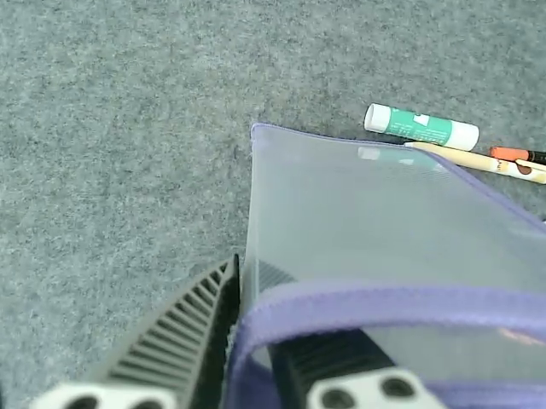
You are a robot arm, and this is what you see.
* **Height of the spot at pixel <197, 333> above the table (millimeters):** 166
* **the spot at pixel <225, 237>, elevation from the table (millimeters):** 0
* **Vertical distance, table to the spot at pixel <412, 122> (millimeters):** 17
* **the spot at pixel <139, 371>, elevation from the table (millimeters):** 177
